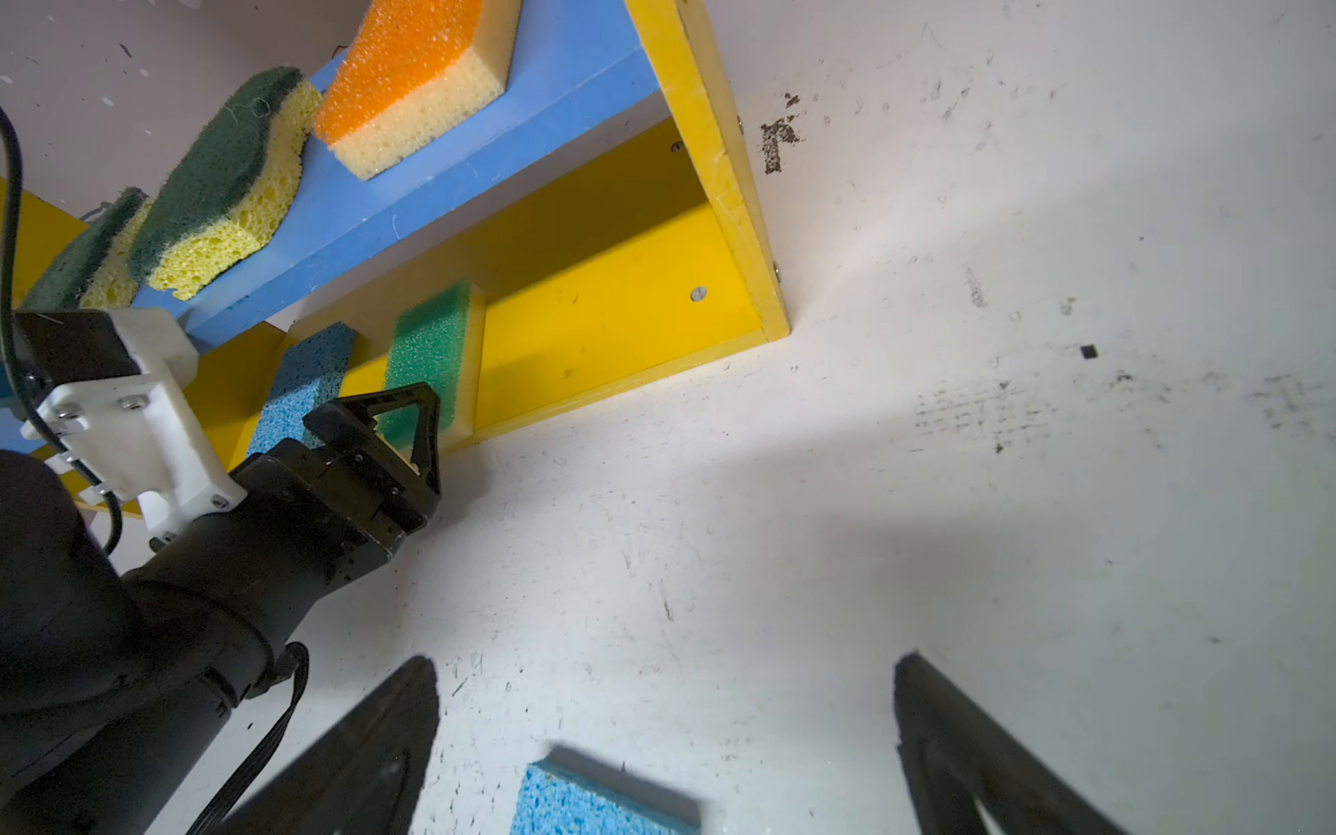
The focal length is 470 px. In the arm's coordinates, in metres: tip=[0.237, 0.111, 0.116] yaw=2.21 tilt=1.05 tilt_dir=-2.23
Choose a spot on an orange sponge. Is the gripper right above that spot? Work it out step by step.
Orange sponge: at (424, 71)
Spot straight below the gripper: (782, 683)
Offset right in the image ≈ -0.057 m
Offset up in the image ≈ 0.158 m
Image right, in the arm's axes = (cos(yaw), sin(yaw)) = (cos(2.21), sin(2.21)) = (-0.597, 0.803)
Image up, in the arm's axes = (-sin(yaw), cos(yaw)) = (-0.803, -0.597)
Move = offset right · image right + offset up · image up = -0.057 · (-0.597, 0.803) + 0.158 · (-0.803, -0.597) = (-0.093, -0.140) m
Target = tip + move = (0.237, 0.111) + (-0.093, -0.140) = (0.144, -0.029) m
Distance to move = √((-0.093)² + (-0.140)²) = 0.168 m
Lined up (within 0.02 m)? 0.168 ≥ 0.02, so no
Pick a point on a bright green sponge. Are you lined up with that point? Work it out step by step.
Bright green sponge: at (438, 332)
Spot straight below the gripper: (782, 683)
Offset right in the image ≈ -0.202 m
Offset up in the image ≈ 0.200 m
Image right, in the arm's axes = (cos(yaw), sin(yaw)) = (cos(2.21), sin(2.21)) = (-0.597, 0.803)
Image up, in the arm's axes = (-sin(yaw), cos(yaw)) = (-0.803, -0.597)
Move = offset right · image right + offset up · image up = -0.202 · (-0.597, 0.803) + 0.200 · (-0.803, -0.597) = (-0.040, -0.282) m
Target = tip + move = (0.237, 0.111) + (-0.040, -0.282) = (0.197, -0.171) m
Distance to move = √((-0.040)² + (-0.282)²) = 0.285 m
Lined up (within 0.02 m)? 0.285 ≥ 0.02, so no
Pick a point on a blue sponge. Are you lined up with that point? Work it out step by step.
Blue sponge: at (308, 380)
Spot straight below the gripper: (782, 683)
Offset right in the image ≈ -0.356 m
Offset up in the image ≈ 0.208 m
Image right, in the arm's axes = (cos(yaw), sin(yaw)) = (cos(2.21), sin(2.21)) = (-0.597, 0.803)
Image up, in the arm's axes = (-sin(yaw), cos(yaw)) = (-0.803, -0.597)
Move = offset right · image right + offset up · image up = -0.356 · (-0.597, 0.803) + 0.208 · (-0.803, -0.597) = (0.046, -0.410) m
Target = tip + move = (0.237, 0.111) + (0.046, -0.410) = (0.283, -0.299) m
Distance to move = √(0.046² + (-0.410)²) = 0.413 m
Lined up (within 0.02 m)? 0.413 ≥ 0.02, so no
